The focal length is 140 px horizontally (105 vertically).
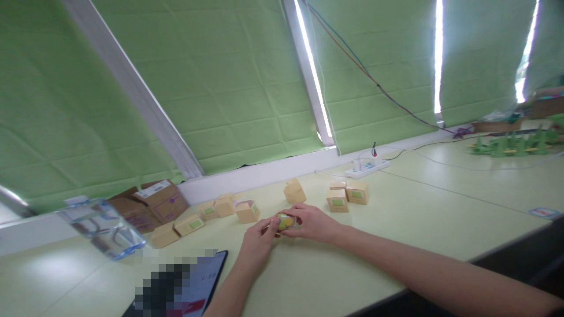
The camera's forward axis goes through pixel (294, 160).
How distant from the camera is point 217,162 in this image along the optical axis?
32.11 inches

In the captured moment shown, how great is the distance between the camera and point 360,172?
0.627 m

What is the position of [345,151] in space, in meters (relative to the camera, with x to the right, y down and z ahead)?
(0.284, -0.067, 0.801)

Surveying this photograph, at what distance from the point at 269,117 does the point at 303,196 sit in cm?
57.1

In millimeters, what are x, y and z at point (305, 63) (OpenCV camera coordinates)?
(57, -635, 707)

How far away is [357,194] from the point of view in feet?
1.382

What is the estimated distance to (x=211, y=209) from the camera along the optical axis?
0.534 metres

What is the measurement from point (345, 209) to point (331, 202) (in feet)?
0.157

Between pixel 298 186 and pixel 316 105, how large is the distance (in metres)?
0.609

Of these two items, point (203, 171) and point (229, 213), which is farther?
point (203, 171)

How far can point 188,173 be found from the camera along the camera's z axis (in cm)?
74.6

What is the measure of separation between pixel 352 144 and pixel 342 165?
0.168 m

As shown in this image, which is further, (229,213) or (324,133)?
(324,133)

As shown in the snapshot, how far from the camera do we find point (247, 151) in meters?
0.824

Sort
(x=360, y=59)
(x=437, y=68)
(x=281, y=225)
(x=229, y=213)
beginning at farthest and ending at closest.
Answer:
(x=437, y=68)
(x=360, y=59)
(x=229, y=213)
(x=281, y=225)

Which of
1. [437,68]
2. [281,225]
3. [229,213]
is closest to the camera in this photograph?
[281,225]

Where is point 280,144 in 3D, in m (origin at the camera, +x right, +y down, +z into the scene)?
(-0.081, -0.126, 0.841)

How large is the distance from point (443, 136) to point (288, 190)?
1047 millimetres

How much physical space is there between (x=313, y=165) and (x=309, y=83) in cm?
57.5

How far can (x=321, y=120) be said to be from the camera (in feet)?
2.669

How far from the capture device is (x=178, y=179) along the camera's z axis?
2.452ft

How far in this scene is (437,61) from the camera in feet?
2.759
